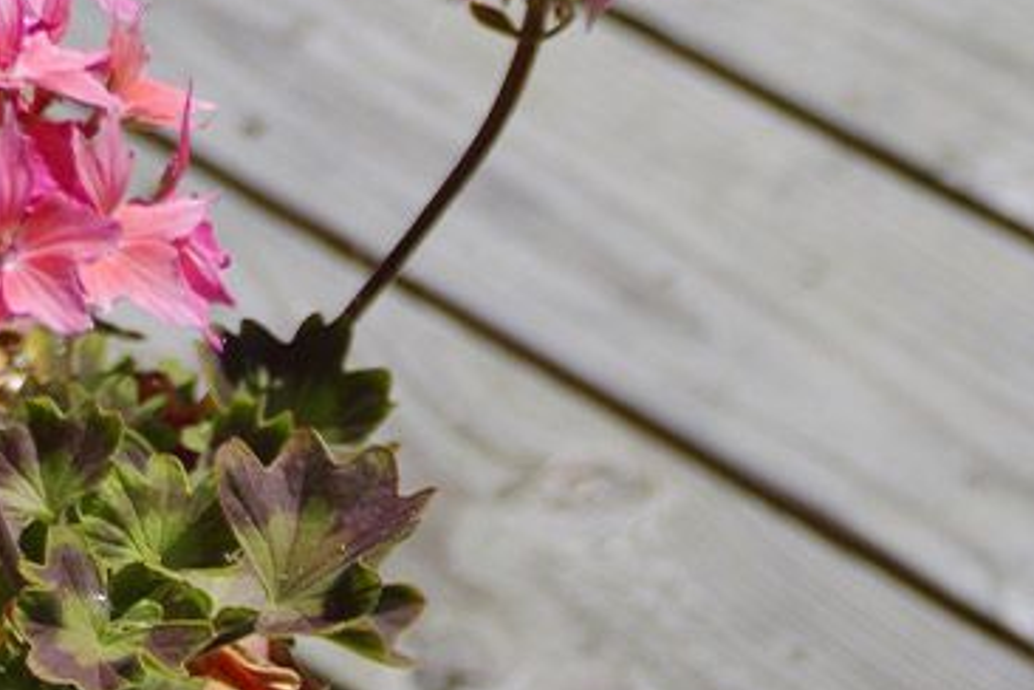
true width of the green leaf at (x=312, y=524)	45 mm
